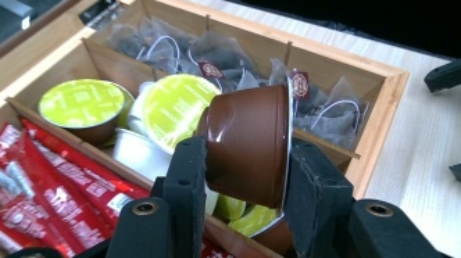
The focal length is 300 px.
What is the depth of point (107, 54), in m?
0.227
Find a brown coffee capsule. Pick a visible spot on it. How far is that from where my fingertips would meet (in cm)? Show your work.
Where the fingertips would meet: at (243, 167), depth ≈ 11.4 cm
Brown coffee capsule: at (246, 143), depth ≈ 10.2 cm
Forward = object depth - fingertip depth = 10.2 - 11.4 = -1.2 cm
Right of the fingertips ≈ 0.0 cm
Down from the fingertips ≈ -0.9 cm
Distance = √(forward² + right² + down²) = √((-1.2)² + 0.0² + (-0.9)²) = 1.5 cm
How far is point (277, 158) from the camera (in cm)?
9.7
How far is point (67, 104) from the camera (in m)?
0.195
